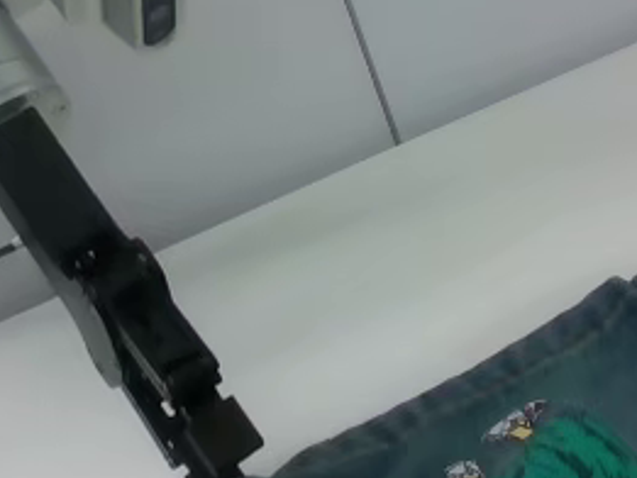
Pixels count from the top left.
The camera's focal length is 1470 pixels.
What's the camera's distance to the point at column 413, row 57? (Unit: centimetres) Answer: Approximately 88.9 cm
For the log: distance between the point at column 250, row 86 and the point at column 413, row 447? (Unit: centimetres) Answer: Approximately 38.3 cm
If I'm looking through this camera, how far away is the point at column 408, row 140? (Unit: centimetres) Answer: Approximately 90.0 cm
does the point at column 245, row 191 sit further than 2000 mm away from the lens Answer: No
